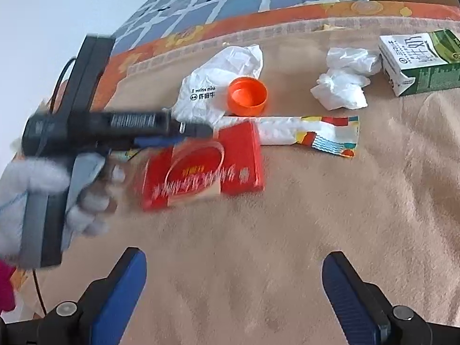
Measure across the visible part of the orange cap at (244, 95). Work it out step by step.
Real size ~ 4.7 cm
Endpoints: (227, 95), (267, 97)
Size in pixels = sqrt((267 - 227)**2 + (97 - 95)**2) = 40 px
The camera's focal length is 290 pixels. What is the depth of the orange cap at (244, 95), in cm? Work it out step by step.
Depth = focal length * real size / size in pixels = 290 * 4.7 / 40 = 34.1 cm
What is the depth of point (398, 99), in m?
0.28
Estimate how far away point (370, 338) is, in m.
0.06
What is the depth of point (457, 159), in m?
0.21
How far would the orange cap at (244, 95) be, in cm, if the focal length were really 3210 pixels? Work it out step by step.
Depth = focal length * real size / size in pixels = 3210 * 4.7 / 40 = 377.2 cm
